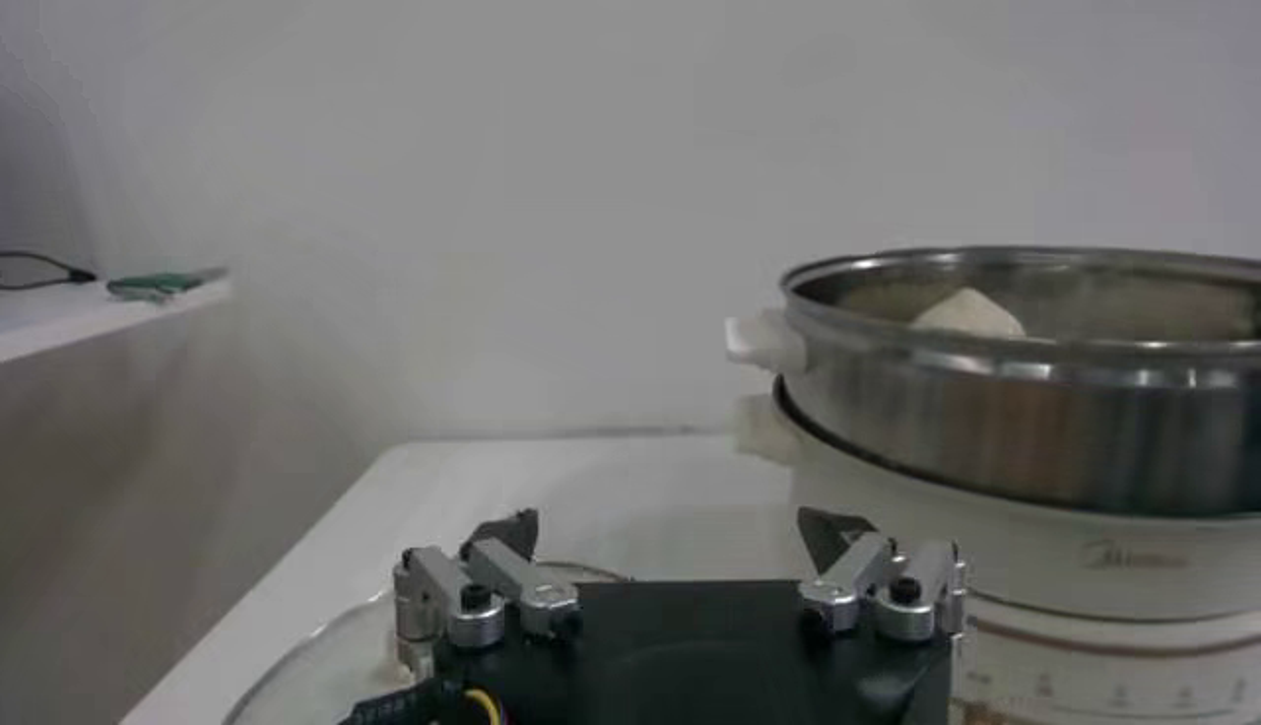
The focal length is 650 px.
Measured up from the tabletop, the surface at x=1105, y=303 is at 19.2 centimeters.
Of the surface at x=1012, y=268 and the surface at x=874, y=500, the surface at x=874, y=500 is lower.
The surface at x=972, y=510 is 14.3 centimeters above the tabletop.
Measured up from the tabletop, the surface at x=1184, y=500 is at 16.2 centimeters.
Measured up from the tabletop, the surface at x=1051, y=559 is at 12.5 centimeters.
